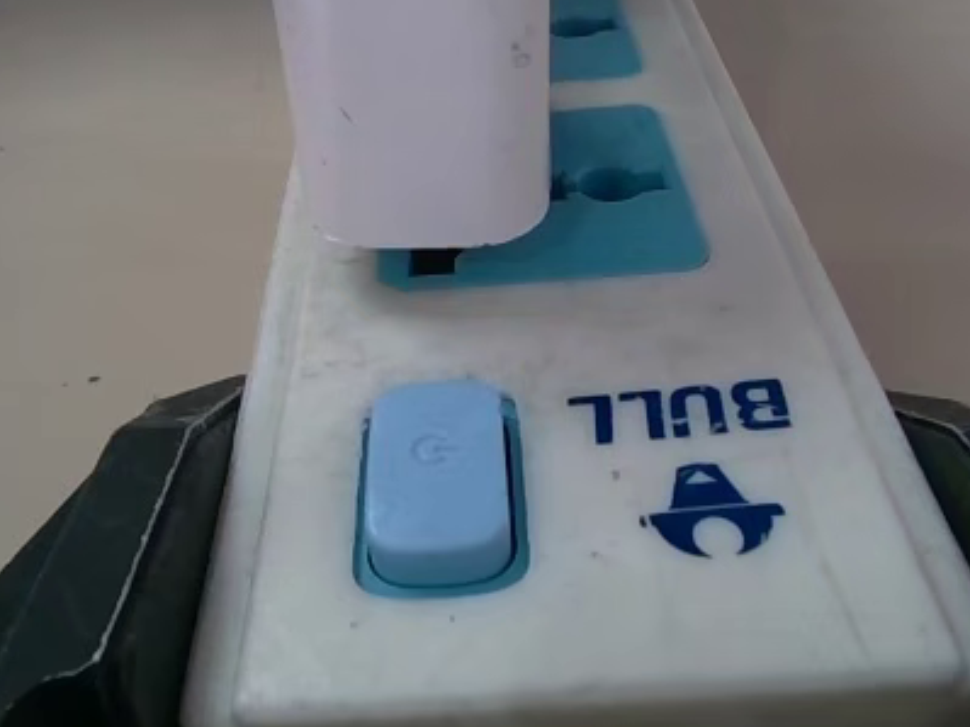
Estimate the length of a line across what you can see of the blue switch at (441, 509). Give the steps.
Real size ~ 1.7 cm
Edge pixels: (441, 382), (441, 596)
Size in pixels = 596 - 382 = 214 px
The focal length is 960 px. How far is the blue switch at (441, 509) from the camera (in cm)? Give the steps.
Distance from the camera = focal length * real size / size in pixels = 960 * 1.7 / 214 = 7.6 cm
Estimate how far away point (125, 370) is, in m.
0.155
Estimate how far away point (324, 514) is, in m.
0.074
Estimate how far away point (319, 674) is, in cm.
6.5
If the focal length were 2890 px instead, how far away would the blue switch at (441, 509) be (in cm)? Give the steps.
Distance from the camera = focal length * real size / size in pixels = 2890 * 1.7 / 214 = 23.0 cm
